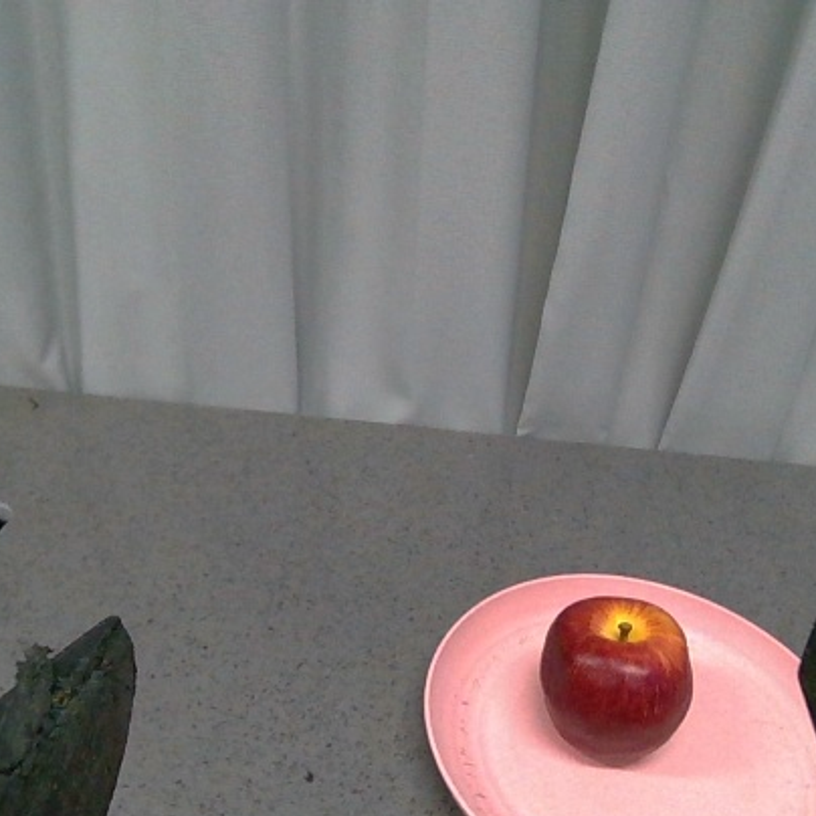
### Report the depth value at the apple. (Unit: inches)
It's about 15.5 inches away.

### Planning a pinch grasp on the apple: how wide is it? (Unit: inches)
Around 2.9 inches across.

